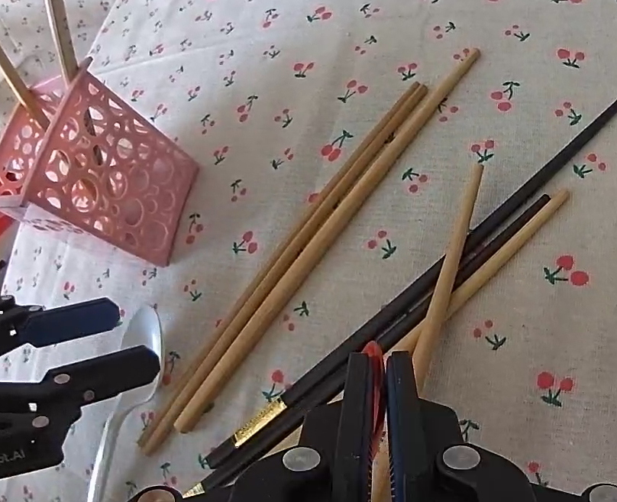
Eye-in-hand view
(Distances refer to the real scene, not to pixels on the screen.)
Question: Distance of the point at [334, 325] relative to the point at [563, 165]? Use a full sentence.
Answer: The point at [334, 325] lies at a distance from the point at [563, 165] of about 118 millimeters.

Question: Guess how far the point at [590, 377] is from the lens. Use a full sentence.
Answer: The depth of the point at [590, 377] is 142 millimeters.

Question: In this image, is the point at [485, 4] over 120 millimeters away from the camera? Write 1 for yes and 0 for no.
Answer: 1

